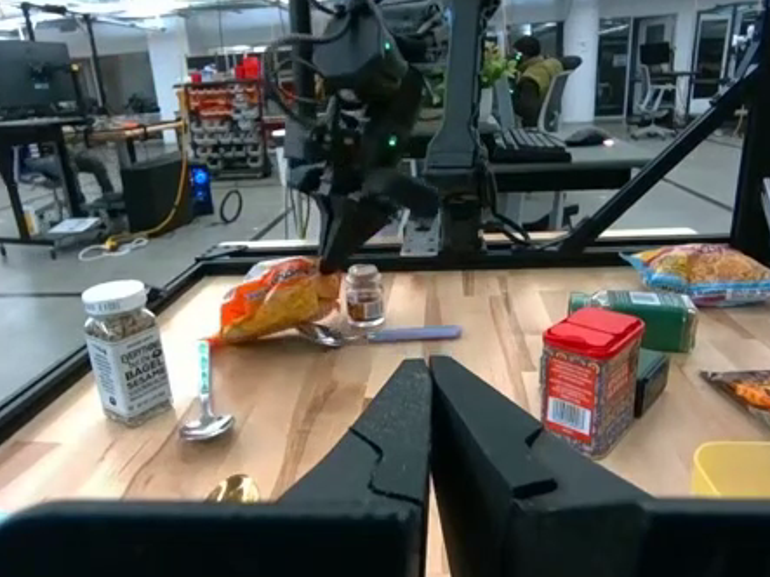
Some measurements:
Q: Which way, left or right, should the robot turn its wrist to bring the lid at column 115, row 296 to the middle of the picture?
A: left
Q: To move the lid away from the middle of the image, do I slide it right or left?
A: left
